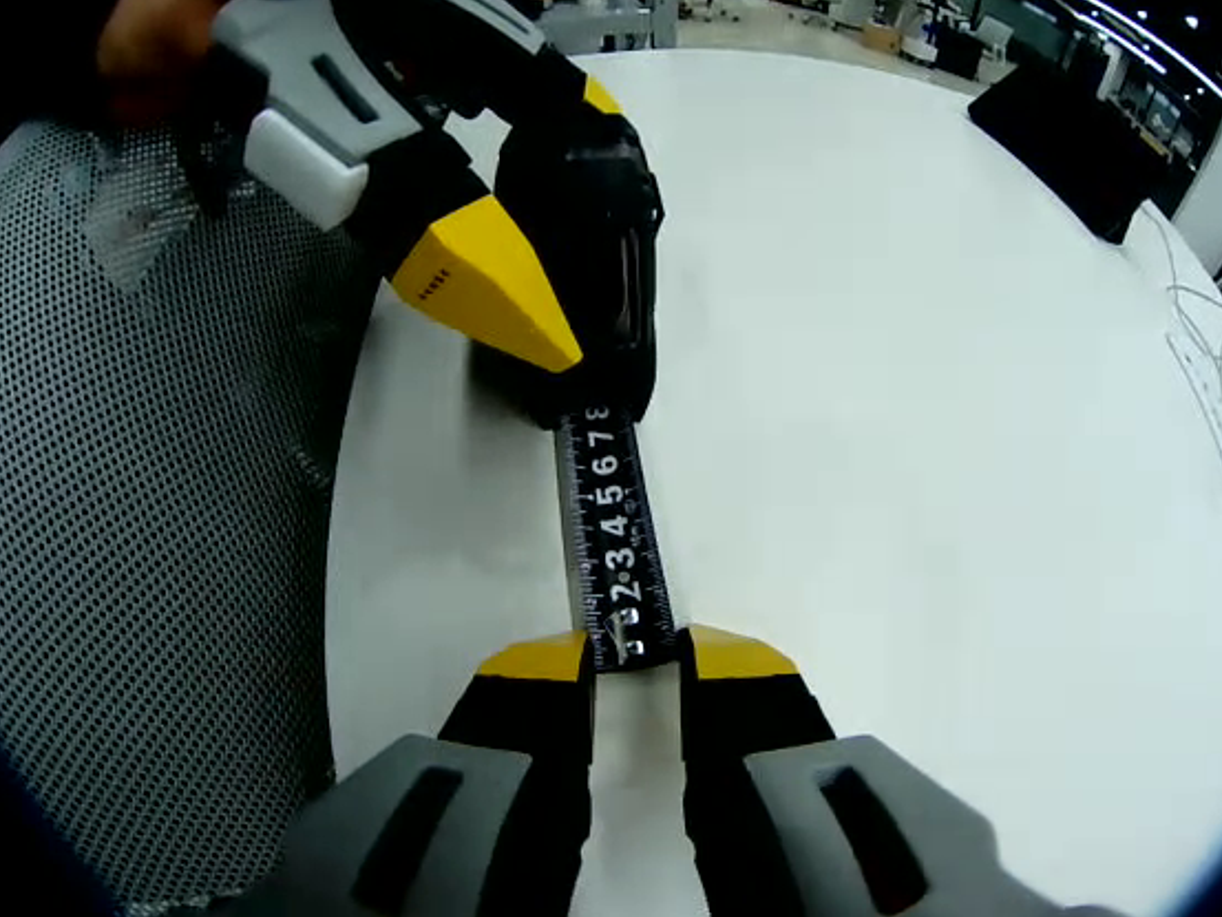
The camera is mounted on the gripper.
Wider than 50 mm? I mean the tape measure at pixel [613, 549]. No
